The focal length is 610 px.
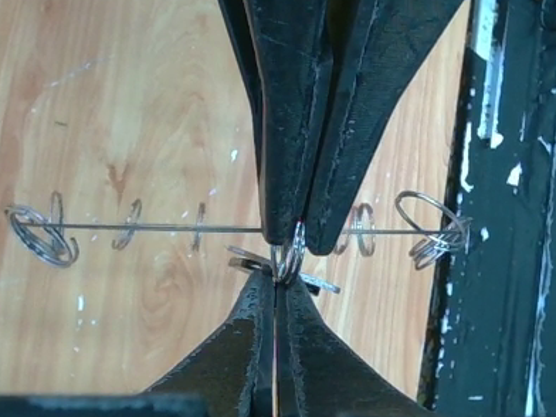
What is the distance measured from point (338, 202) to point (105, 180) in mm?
275

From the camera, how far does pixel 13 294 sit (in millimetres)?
352

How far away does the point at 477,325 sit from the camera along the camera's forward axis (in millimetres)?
394

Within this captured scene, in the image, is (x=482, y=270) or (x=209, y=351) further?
(x=482, y=270)

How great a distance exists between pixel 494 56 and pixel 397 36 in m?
0.354

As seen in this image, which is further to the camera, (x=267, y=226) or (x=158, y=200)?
(x=158, y=200)

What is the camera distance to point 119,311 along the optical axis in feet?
1.183

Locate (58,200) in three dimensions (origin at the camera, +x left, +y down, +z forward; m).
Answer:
(0.128, -0.005, 0.358)

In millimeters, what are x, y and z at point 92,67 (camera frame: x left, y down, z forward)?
(110, -84, 367)

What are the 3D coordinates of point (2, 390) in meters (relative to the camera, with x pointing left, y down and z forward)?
(0.157, 0.104, 0.348)

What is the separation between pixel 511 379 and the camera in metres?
0.394

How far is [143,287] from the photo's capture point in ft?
1.193

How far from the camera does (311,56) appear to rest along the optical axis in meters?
0.090

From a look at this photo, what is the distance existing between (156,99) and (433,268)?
0.664 feet

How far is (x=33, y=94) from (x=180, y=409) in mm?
363

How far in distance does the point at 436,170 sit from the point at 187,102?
0.536 feet

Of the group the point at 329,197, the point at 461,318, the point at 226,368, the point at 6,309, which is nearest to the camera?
the point at 226,368

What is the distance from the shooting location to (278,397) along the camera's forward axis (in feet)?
0.261

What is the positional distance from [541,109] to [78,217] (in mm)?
305

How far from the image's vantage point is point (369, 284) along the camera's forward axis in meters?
0.385

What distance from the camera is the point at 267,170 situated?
109 mm

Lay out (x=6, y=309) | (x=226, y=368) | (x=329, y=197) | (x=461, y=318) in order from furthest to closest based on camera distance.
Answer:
(x=461, y=318) → (x=6, y=309) → (x=329, y=197) → (x=226, y=368)

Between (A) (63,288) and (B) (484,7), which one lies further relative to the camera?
(B) (484,7)
